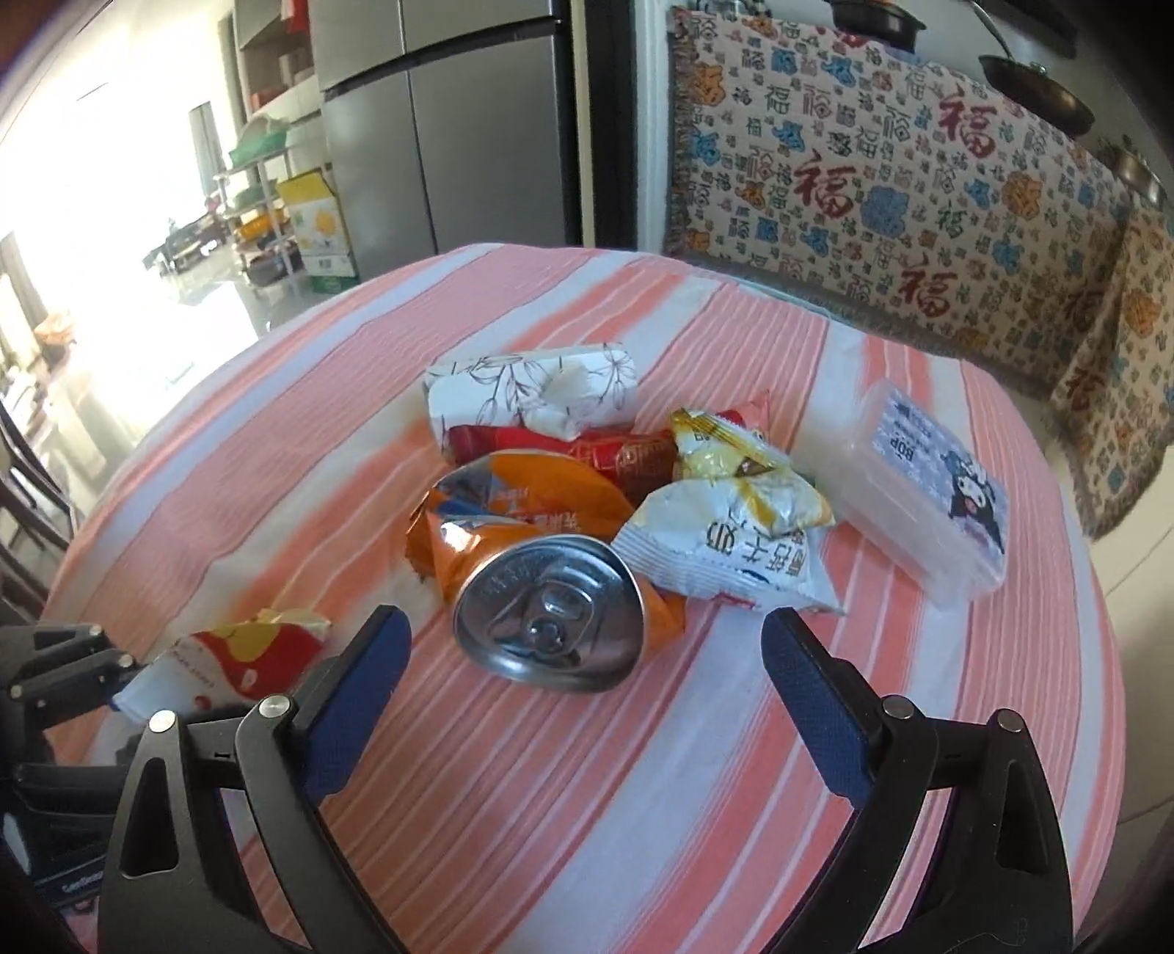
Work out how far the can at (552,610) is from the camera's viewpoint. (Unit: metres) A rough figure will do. 0.11 metres
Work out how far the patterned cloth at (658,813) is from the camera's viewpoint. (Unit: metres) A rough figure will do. 0.10 metres
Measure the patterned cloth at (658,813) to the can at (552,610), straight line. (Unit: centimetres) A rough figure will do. 7 centimetres
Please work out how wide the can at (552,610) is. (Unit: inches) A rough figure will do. 2 inches
